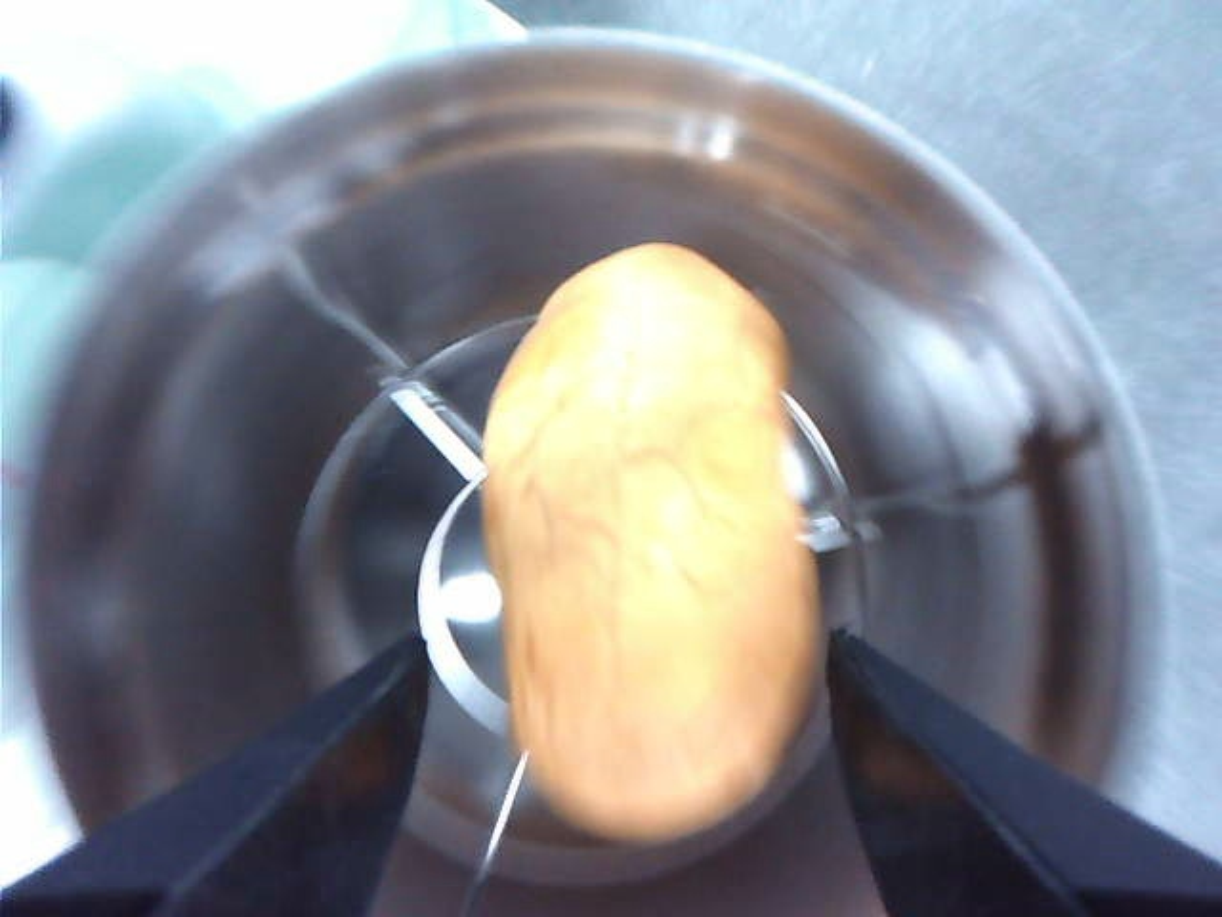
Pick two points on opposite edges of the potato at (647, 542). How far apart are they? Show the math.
Physical size ~ 4.0 cm
Opposite edges: (492, 563), (801, 523)
Apparent size = sqrt((801 - 492)**2 + (563 - 523)**2) = 312 px
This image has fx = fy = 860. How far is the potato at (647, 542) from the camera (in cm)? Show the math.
Depth = focal length * physical size / apparent size = 860 * 4.0 / 312 = 11.0 cm
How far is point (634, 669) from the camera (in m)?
0.099
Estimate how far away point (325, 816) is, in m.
0.090
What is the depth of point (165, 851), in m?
0.072
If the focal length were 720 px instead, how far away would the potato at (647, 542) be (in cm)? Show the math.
Depth = focal length * physical size / apparent size = 720 * 4.0 / 312 = 9.2 cm
